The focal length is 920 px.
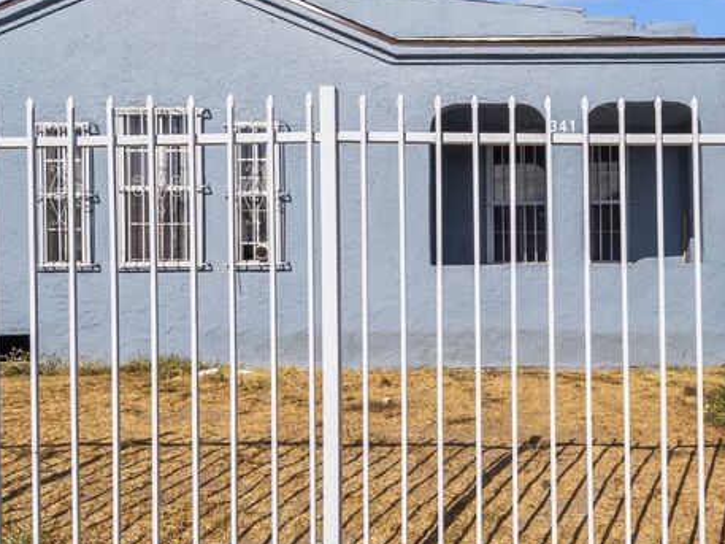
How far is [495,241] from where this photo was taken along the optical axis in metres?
11.9

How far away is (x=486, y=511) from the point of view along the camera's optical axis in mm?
4825

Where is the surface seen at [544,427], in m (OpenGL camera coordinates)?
(1.40, -1.19, -6.87)

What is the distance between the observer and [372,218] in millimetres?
10092

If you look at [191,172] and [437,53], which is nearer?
[191,172]

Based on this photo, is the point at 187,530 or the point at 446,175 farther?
the point at 446,175

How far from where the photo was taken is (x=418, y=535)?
4.53 metres

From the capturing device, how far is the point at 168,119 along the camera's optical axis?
10576mm

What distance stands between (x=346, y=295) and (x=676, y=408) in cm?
350

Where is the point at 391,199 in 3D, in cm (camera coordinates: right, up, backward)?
(33, 79, -998)

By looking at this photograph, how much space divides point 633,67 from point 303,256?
4.20 m

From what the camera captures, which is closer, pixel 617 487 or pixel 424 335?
pixel 617 487

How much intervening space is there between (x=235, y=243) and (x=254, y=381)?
5.57 metres

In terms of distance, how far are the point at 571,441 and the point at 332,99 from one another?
361 centimetres

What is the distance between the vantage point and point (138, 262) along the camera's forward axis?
34.4 feet

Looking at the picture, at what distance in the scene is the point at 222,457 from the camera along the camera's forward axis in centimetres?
630

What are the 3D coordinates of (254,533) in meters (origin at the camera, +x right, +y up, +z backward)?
(-0.52, -1.30, -4.70)

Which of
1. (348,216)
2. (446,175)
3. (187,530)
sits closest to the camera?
(187,530)

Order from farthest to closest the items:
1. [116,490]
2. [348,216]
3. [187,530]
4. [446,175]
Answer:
[446,175], [348,216], [187,530], [116,490]

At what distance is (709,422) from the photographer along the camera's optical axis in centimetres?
651

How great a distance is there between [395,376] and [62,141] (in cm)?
569

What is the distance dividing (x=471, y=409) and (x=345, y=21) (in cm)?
509

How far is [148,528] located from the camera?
487 cm
